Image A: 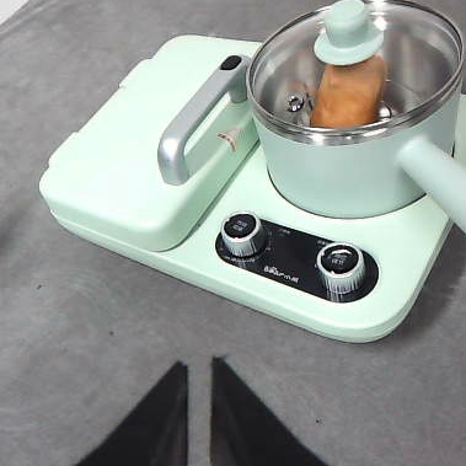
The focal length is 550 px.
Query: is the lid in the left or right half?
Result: right
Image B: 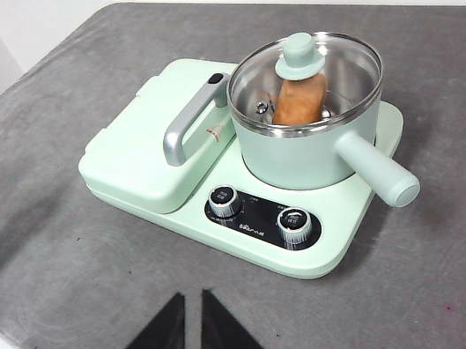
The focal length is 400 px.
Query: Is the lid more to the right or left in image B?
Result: right
